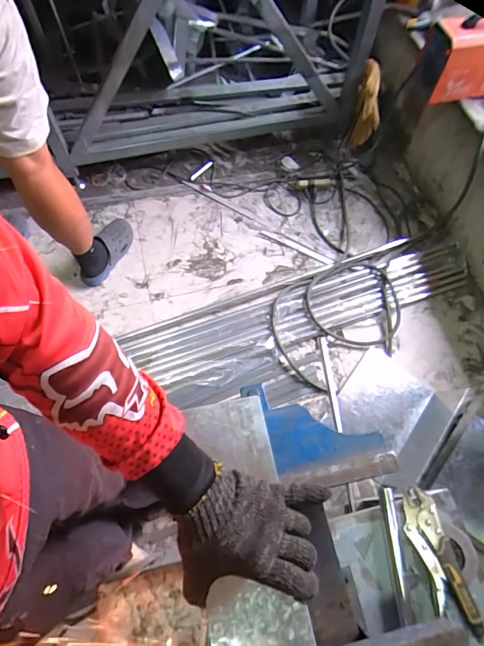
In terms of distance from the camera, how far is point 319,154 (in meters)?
1.70

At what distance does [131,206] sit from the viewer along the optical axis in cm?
161.4

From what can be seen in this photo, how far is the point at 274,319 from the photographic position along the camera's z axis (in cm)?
138.1

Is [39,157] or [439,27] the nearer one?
[39,157]

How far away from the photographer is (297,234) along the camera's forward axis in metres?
1.56

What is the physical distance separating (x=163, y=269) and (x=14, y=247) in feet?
4.12

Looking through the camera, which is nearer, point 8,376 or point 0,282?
point 0,282

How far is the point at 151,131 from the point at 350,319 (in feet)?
3.42

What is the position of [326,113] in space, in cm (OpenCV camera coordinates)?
(34.6, -85.6, 161.6)

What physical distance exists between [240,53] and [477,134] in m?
1.04

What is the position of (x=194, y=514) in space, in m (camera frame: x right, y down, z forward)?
(-0.045, 0.181, 0.373)

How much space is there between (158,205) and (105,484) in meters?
1.19

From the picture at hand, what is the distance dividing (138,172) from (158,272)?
0.50m

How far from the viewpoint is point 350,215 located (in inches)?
62.13

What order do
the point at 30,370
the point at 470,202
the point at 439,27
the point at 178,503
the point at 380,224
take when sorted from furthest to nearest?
the point at 380,224 → the point at 470,202 → the point at 439,27 → the point at 178,503 → the point at 30,370

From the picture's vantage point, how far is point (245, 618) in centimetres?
39.7

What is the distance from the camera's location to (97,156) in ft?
5.21

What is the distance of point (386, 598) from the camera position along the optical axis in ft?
2.02

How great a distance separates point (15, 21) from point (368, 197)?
4.156ft

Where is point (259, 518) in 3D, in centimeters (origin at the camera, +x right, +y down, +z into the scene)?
(1.7, 19.7, 39.8)

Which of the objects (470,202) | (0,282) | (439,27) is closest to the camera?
(0,282)

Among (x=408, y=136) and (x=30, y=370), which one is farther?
(x=408, y=136)

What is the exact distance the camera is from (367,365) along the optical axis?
4.383 feet
